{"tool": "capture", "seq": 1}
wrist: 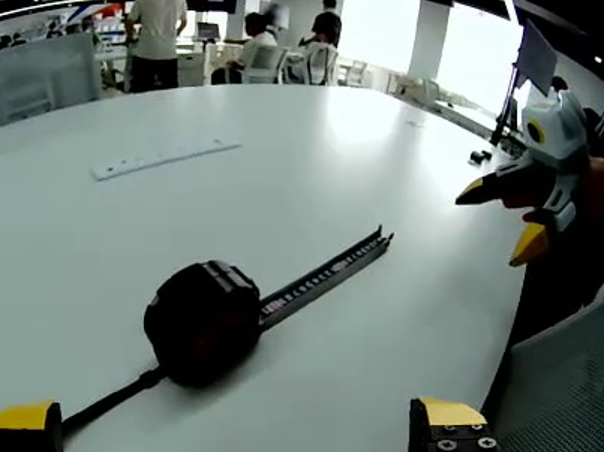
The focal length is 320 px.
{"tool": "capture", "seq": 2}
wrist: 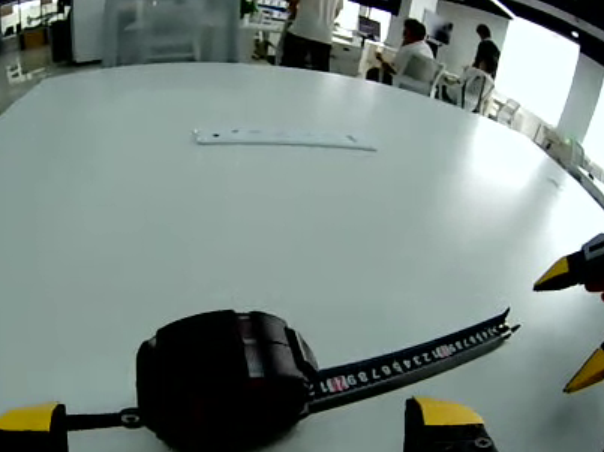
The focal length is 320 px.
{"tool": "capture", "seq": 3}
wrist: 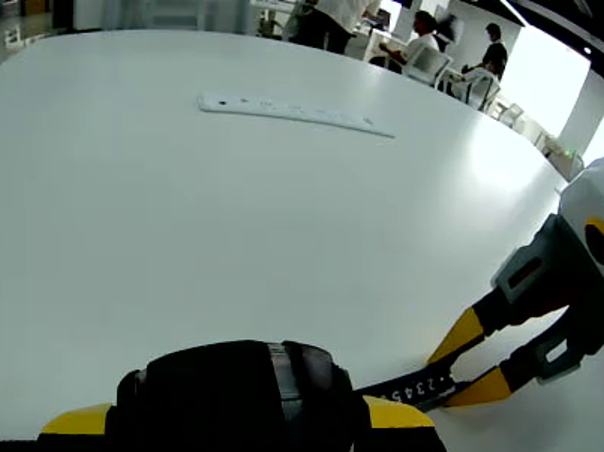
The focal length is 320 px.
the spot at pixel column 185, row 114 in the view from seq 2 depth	47.2 cm
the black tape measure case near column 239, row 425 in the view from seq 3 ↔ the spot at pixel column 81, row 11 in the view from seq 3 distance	562.4 cm
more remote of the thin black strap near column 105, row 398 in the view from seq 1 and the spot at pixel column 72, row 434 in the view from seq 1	the thin black strap near column 105, row 398 in the view from seq 1
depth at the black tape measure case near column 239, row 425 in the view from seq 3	6.9 cm
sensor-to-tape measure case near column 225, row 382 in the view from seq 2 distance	10.6 cm
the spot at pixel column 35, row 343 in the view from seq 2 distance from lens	15.1 cm
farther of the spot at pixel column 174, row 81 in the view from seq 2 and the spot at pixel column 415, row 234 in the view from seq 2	the spot at pixel column 174, row 81 in the view from seq 2
